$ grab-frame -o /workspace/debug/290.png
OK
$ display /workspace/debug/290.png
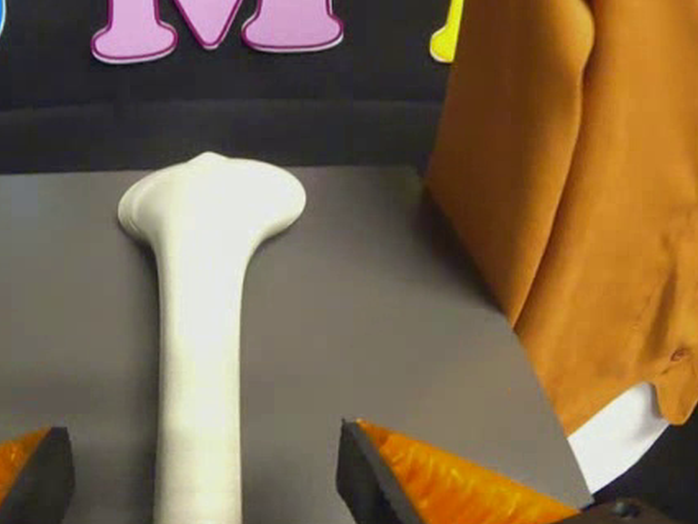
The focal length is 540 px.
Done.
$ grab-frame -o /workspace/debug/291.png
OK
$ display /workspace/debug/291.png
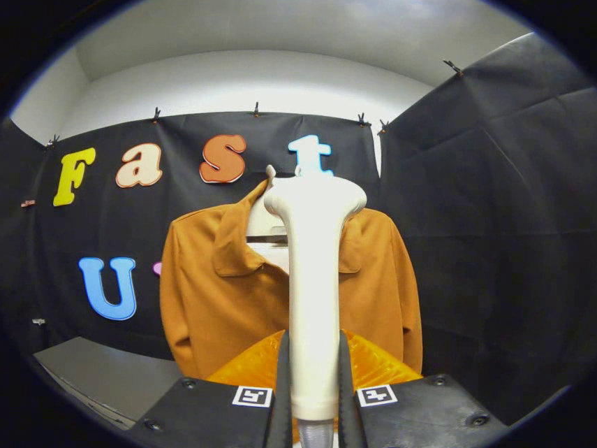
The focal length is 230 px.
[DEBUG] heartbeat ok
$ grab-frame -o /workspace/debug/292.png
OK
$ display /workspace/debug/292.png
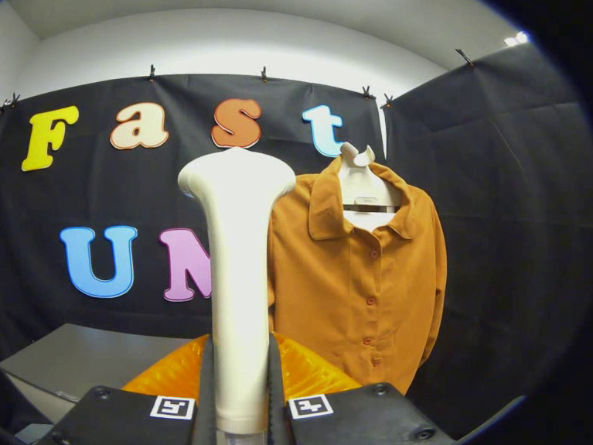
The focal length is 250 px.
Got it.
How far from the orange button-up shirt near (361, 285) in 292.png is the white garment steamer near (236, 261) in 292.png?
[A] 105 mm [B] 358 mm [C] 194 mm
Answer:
B
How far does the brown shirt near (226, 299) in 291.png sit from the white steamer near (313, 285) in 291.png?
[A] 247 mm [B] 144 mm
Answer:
A
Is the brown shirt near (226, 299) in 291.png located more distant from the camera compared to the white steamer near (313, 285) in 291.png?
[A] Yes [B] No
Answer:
A
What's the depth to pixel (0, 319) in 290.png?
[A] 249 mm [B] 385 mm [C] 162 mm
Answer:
A
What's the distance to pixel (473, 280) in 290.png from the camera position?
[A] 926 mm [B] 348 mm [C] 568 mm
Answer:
B
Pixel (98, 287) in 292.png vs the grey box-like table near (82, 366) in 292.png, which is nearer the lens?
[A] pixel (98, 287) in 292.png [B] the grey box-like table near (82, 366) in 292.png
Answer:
B
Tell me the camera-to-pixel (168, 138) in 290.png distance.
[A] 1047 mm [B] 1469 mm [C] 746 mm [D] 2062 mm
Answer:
C
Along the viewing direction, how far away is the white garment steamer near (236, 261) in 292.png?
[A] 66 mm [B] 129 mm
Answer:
B
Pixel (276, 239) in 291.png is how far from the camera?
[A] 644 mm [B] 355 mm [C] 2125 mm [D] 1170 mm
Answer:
B
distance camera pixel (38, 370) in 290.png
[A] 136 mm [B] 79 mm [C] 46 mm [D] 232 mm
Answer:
D
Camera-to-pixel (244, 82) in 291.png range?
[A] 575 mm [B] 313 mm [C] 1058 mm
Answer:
C
